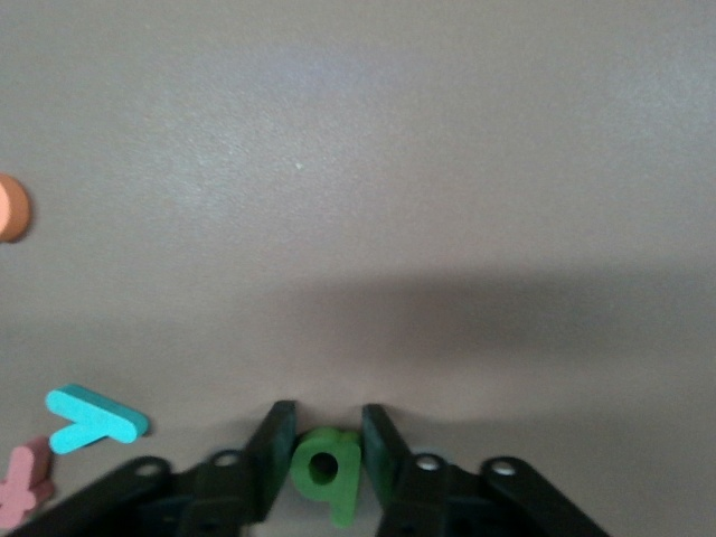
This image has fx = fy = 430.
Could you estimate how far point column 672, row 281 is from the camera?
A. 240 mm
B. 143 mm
B. 143 mm
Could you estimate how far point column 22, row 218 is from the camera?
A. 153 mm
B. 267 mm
A. 153 mm
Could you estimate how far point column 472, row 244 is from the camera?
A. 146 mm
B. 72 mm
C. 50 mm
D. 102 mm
A. 146 mm
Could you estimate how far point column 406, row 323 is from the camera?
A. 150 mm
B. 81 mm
A. 150 mm
